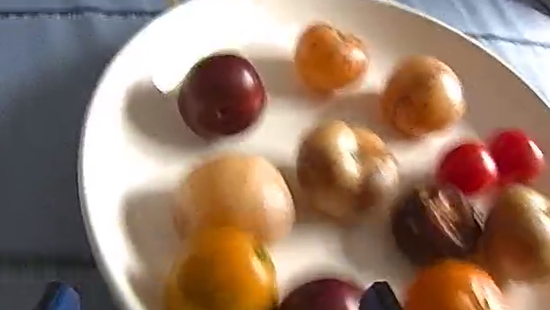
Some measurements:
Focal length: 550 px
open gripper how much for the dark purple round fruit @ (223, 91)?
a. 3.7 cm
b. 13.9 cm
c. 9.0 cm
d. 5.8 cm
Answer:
a.
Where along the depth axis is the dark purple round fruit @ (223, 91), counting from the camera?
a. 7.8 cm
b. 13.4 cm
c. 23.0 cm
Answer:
c.
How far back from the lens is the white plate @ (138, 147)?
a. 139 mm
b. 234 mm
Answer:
b.
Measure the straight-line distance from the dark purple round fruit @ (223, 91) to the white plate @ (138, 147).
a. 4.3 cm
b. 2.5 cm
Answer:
a.
